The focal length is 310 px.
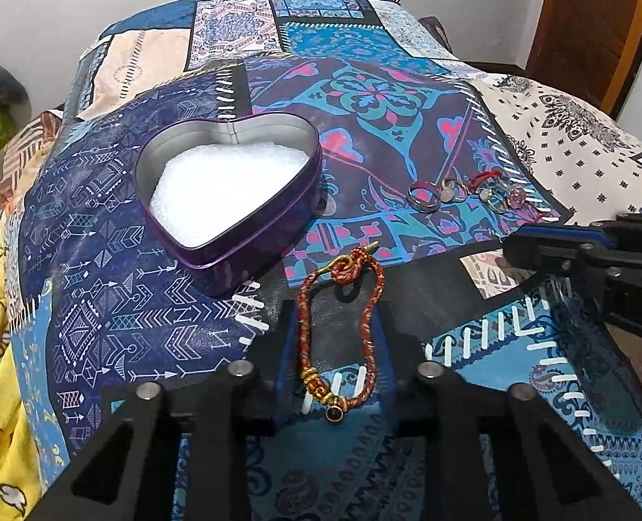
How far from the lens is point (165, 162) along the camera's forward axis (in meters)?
0.156

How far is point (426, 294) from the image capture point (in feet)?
0.446

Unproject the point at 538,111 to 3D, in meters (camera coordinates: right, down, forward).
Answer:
(0.213, -0.142, 0.221)

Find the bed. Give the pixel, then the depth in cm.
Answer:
(588, 150), 16.3 cm

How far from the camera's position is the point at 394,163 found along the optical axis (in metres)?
0.186

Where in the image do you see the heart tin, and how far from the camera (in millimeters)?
(236, 191), 140 millimeters

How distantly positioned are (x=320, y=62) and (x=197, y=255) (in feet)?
0.717

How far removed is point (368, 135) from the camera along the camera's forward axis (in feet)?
0.618

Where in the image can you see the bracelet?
(340, 329)

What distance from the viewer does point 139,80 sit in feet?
1.217

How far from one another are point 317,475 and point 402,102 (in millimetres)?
227

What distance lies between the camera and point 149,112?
0.641 ft

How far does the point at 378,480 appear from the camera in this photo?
3.40 inches

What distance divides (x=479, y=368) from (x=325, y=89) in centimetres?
20.4

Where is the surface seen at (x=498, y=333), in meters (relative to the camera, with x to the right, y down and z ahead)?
(0.080, 0.035, 0.121)

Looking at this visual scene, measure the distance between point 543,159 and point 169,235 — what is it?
0.269m

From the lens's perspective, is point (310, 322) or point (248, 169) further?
point (248, 169)

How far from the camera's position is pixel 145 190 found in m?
0.138

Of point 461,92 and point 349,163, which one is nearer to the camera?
point 349,163

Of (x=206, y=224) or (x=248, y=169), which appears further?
(x=248, y=169)
